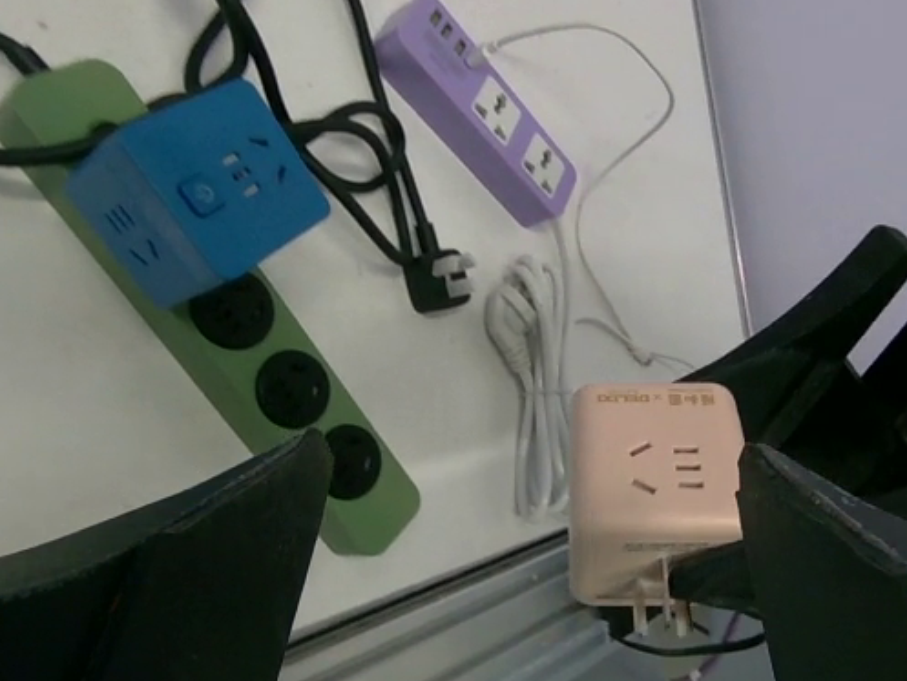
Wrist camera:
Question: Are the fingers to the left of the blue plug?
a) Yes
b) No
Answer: b

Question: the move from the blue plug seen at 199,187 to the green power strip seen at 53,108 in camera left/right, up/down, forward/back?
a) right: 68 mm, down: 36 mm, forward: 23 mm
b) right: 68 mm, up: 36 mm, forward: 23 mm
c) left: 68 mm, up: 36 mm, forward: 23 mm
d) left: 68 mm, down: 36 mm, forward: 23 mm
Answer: c

